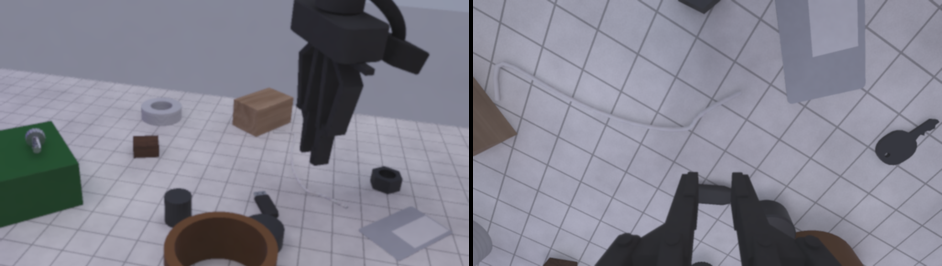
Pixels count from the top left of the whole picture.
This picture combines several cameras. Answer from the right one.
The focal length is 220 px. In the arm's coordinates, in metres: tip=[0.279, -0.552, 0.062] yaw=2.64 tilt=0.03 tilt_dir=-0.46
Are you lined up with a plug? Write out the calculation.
Plug: pixel (714, 194)
Going straight down, the gripper lands at: (715, 143)
Gap right in the image ≈ -0.001 m
Gap up in the image ≈ -0.043 m
Image right, in the arm's axes = (cos(yaw), sin(yaw)) = (cos(2.64), sin(2.64)) = (-0.877, 0.481)
Image up, in the arm's axes = (-sin(yaw), cos(yaw)) = (-0.481, -0.877)
Move = gap right × image right + gap up × image up = -0.001 × (-0.877, 0.481) + (-0.043) × (-0.481, -0.877) = (0.022, 0.037) m
New position = tip + move = (0.279, -0.552) + (0.022, 0.037) = (0.301, -0.515) m
Length of the move = √(0.022² + 0.037²) = 0.043 m
Lined up (within 0.02 m)? 0.043 ≥ 0.02, so no
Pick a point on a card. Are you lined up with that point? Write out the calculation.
Card: pixel (821, 47)
Going straight down, the gripper lands at: (715, 143)
Gap right in the image ≈ 0.070 m
Gap up in the image ≈ 0.072 m
Image right, in the arm's axes = (cos(yaw), sin(yaw)) = (cos(2.64), sin(2.64)) = (-0.877, 0.481)
Image up, in the arm's axes = (-sin(yaw), cos(yaw)) = (-0.481, -0.877)
Move = gap right × image right + gap up × image up = 0.070 × (-0.877, 0.481) + 0.072 × (-0.481, -0.877) = (-0.096, -0.029) m
New position = tip + move = (0.279, -0.552) + (-0.096, -0.029) = (0.183, -0.581) m
Length of the move = √((-0.096)² + (-0.029)²) = 0.100 m
Lined up (within 0.02 m)? 0.100 ≥ 0.02, so no
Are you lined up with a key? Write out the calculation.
Key: pixel (901, 143)
Going straight down, the gripper lands at: (715, 143)
Gap right in the image ≈ 0.139 m
Gap up in the image ≈ 0.004 m
Image right, in the arm's axes = (cos(yaw), sin(yaw)) = (cos(2.64), sin(2.64)) = (-0.877, 0.481)
Image up, in the arm's axes = (-sin(yaw), cos(yaw)) = (-0.481, -0.877)
Move = gap right × image right + gap up × image up = 0.139 × (-0.877, 0.481) + 0.004 × (-0.481, -0.877) = (-0.124, 0.063) m
New position = tip + move = (0.279, -0.552) + (-0.124, 0.063) = (0.155, -0.489) m
Length of the move = √((-0.124)² + 0.063²) = 0.139 m
Lined up (within 0.02 m)? 0.139 ≥ 0.02, so no
